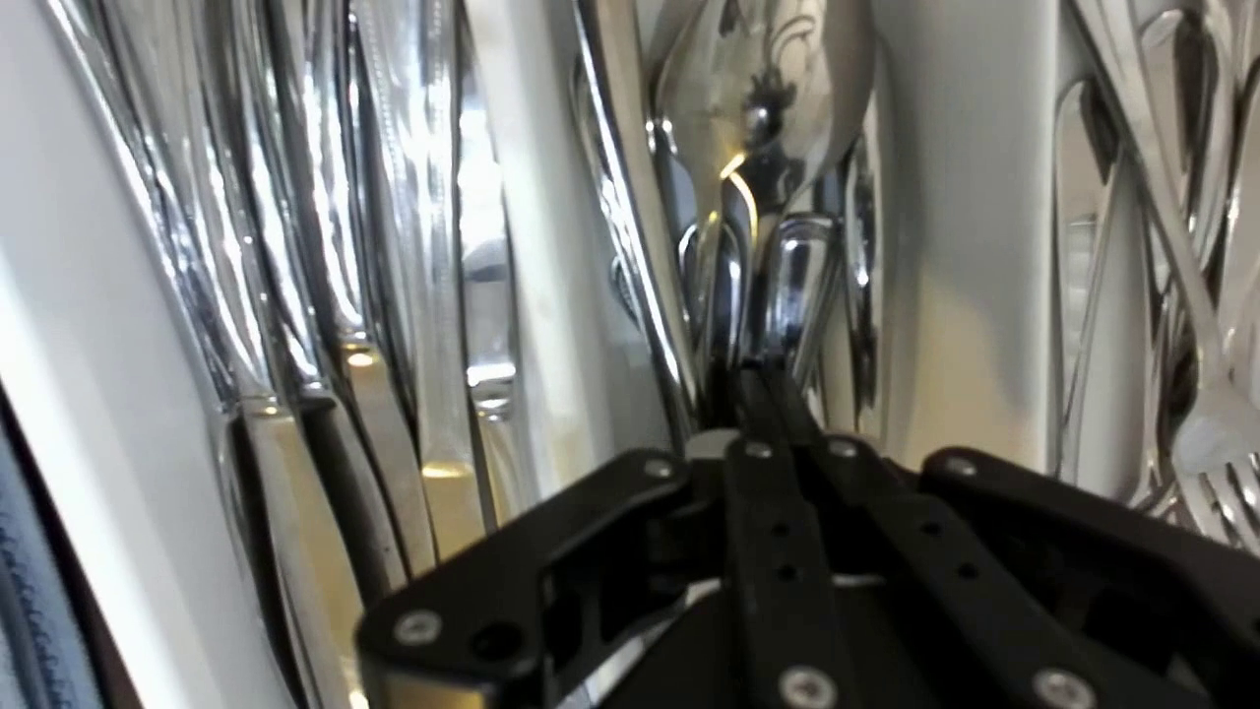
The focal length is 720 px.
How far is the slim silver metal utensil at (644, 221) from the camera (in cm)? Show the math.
True size ≈ 1.2 cm
Edges: (614, 227), (666, 218)
Apparent size = √((666 − 614)² + (227 − 218)²) = 53 px
Depth = focal length × true size ÷ apparent size = 720 × 1.2 ÷ 53 = 16.3 cm
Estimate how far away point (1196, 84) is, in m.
0.16
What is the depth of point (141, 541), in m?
0.15
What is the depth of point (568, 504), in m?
0.11
